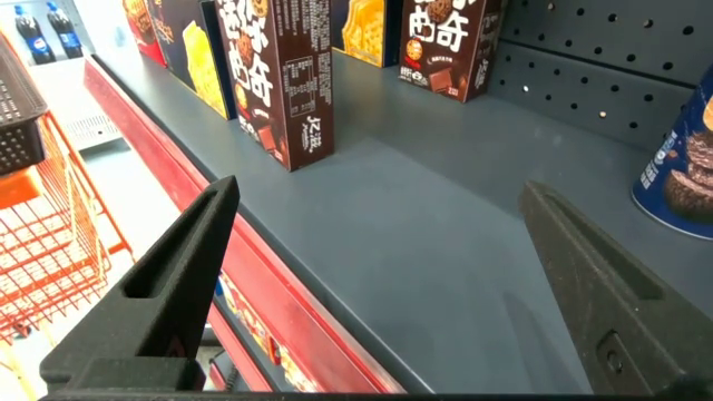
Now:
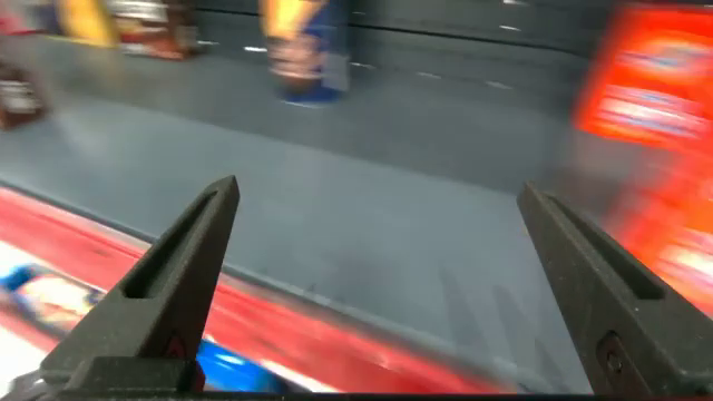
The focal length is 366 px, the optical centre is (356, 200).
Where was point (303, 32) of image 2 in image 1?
out of view
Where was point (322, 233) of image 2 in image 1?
out of view
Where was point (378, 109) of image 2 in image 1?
out of view
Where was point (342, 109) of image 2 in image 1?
out of view
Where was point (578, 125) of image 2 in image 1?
out of view
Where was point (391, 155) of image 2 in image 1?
out of view
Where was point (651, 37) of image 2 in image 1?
out of view
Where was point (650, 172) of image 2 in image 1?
out of view
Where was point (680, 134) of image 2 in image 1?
out of view
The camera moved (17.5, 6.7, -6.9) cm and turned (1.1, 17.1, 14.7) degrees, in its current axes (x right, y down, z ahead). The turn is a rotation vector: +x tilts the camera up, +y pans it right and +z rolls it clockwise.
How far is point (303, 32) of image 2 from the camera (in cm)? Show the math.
In image 1: out of view, so can't triangulate
Depth: about 32.6 cm
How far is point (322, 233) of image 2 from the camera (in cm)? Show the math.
In image 1: out of view, so can't triangulate
Depth: about 23.3 cm
